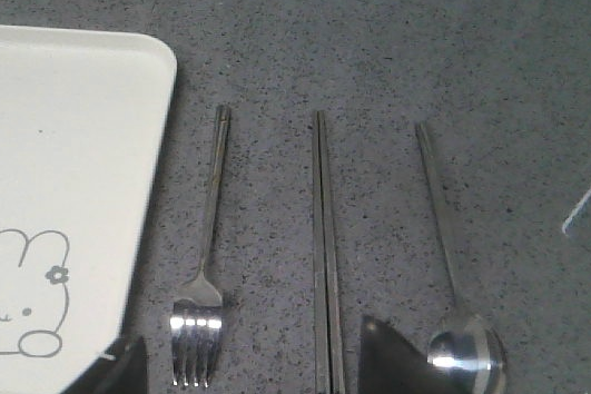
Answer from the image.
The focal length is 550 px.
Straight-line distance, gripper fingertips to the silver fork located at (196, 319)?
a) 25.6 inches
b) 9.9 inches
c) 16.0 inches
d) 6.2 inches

d) 6.2 inches

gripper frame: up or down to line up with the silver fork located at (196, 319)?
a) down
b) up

a) down

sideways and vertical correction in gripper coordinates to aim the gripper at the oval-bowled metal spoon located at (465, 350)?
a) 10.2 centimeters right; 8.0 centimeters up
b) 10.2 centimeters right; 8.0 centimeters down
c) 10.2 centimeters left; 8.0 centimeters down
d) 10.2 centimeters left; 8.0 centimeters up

b) 10.2 centimeters right; 8.0 centimeters down

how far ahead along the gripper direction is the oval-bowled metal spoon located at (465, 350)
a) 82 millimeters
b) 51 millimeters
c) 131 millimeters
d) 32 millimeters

c) 131 millimeters

